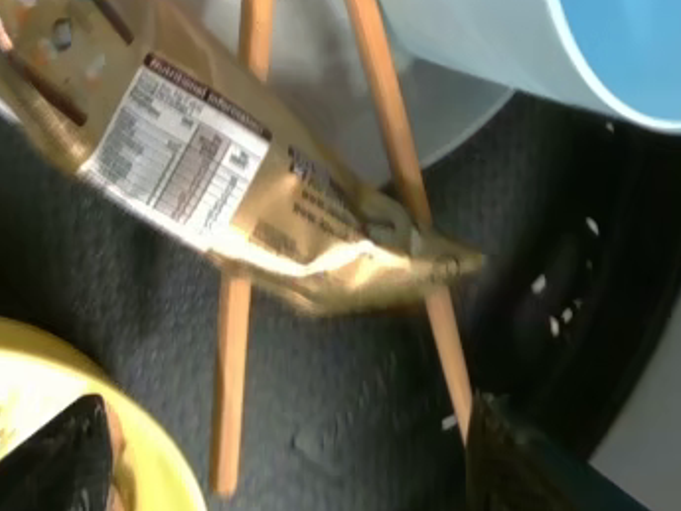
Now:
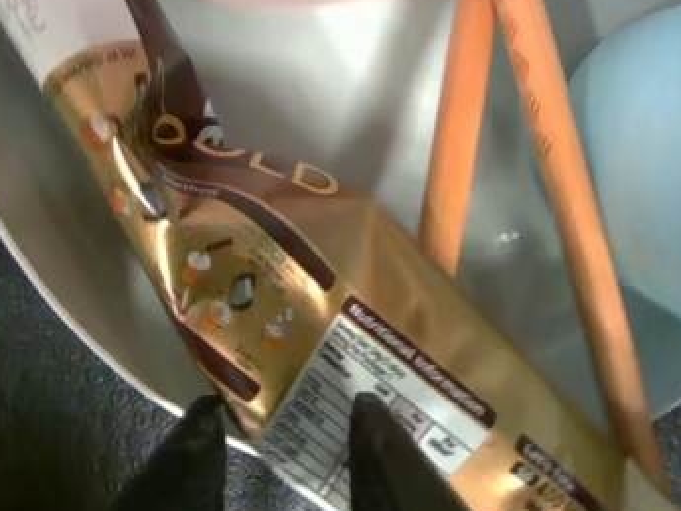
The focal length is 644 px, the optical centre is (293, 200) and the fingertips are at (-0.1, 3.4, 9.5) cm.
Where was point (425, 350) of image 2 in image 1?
[213, 87]
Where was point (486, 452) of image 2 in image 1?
[271, 159]
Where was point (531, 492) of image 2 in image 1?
[304, 184]
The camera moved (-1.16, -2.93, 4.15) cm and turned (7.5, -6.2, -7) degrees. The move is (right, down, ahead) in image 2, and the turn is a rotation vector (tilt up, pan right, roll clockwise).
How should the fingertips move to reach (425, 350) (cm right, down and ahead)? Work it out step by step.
Same point in image 1: (213, 87)
Lens distortion: small
Without the rotation = (213, 87) rotated by (-7.5, 6.2, 7) degrees = (293, 168)
Disparity in y = 168 - 350 = -182 px
Pixels from centre = 168 - 200 = -32 px
Depth = (focal length * move down - pixels from centre * move ahead) / disparity = (644 * (-2.93) - (-32) * 4.15) / (-182) = (-1886.92 - (-132.8)) / (-182) = -1754.12 / (-182) = 9.6 cm
Right of the camera = (x - centre x) * depth / focal length = (425 - 293) * 9.6 / 644 = 2.0 cm
Down from the camera = (y - centre y) * depth / focal length = (350 - 200) * 9.6 / 644 = 2.2 cm
From the fingertips = (right, down, depth) - fingertips = (2.0, 2.2, 9.6) - (-0.1, 3.4, 9.5) = (2.1, -1.2, 0.1) cm
Would the fingertips close on that exact spot? maybe
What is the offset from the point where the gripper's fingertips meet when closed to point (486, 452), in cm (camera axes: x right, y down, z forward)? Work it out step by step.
Same point in image 1: (271, 159)
Lens distortion: small
Without the rotation = (271, 159) rotated by (-7.5, 6.2, 7) degrees = (341, 245)
Disparity in y = 245 - 452 = -207 px
Pixels from centre = 245 - 200 = 45 px
Depth = (focal length * move down - pixels from centre * move ahead) / disparity = (644 * (-2.93) - 45 * 4.15) / (-207) = (-1886.92 - 186.75) / (-207) = -2073.67 / (-207) = 10.0 cm
Right of the camera = (x - centre x) * depth / focal length = (486 - 293) * 10.0 / 644 = 3.0 cm
Down from the camera = (y - centre y) * depth / focal length = (452 - 200) * 10.0 / 644 = 3.9 cm
From the fingertips = (right, down, depth) - fingertips = (3.0, 3.9, 10.0) - (-0.1, 3.4, 9.5) = (3.1, 0.5, 0.5) cm
Would the fingertips close on that exact spot? maybe
